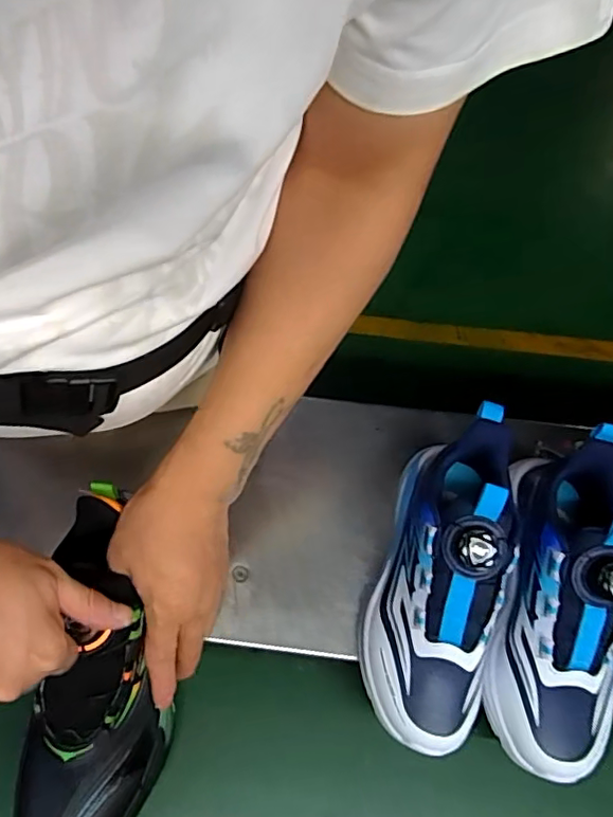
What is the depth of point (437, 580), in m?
0.403
